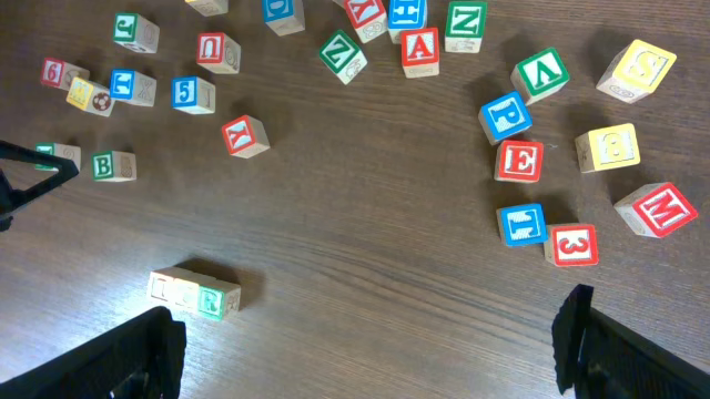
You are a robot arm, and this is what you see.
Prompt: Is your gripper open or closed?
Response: Open

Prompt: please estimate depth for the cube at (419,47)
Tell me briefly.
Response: From the viewpoint of this photo, the cube at (419,47) is 11.8 in away.

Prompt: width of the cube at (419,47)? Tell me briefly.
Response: Width-wise, the cube at (419,47) comes in at 1.2 in.

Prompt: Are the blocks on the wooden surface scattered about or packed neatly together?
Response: Scattered about

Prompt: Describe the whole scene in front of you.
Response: Many alphabet blocks with red, blue, green and yellow faces lie scattered over a dark wooden surface. Most are towards the top and right, with a small group at the lower left. Black gripper fingers show at the bottom corners, and another dark object pokes in from the left edge.

